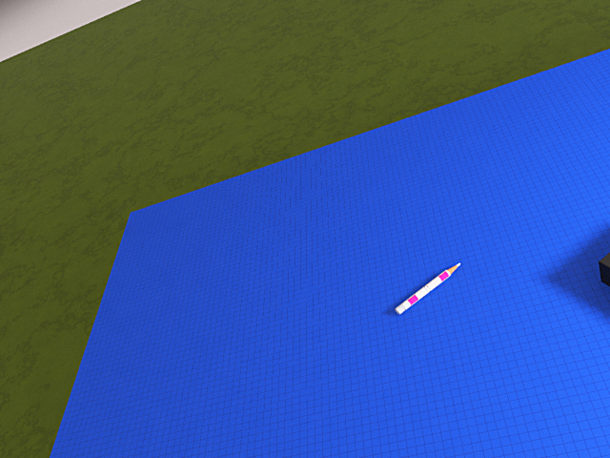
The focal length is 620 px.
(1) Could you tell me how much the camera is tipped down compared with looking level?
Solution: 37 degrees
